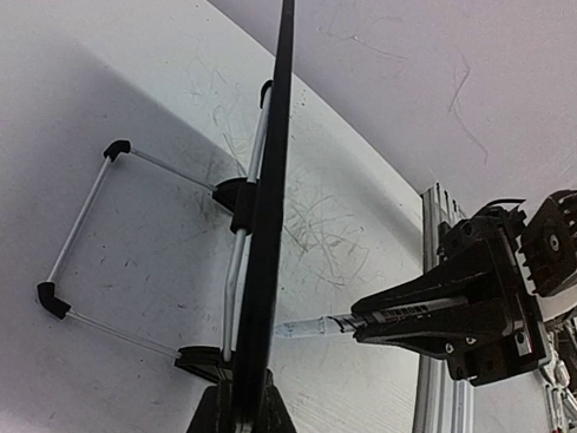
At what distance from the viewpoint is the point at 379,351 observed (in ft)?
1.32

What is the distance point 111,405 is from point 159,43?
0.41 metres

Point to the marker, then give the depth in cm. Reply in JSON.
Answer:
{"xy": [349, 326], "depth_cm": 20.3}

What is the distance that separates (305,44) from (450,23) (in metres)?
0.25

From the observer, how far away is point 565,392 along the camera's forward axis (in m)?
0.69

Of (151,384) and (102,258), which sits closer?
(151,384)

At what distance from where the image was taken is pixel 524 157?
2.119 feet

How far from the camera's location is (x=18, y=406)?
17.0cm

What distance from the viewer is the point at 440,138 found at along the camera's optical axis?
67.3 cm

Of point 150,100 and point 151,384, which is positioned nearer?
point 151,384

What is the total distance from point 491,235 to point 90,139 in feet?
1.00

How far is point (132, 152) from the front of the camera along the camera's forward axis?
1.061ft

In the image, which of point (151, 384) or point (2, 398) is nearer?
point (2, 398)

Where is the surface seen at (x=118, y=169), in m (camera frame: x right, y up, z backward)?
(-0.138, 0.038, -0.306)

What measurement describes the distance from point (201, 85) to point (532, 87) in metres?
0.54

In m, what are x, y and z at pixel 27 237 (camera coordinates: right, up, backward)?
(-0.170, -0.016, -0.224)

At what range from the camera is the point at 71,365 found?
8.05 inches

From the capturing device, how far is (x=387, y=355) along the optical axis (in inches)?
16.00
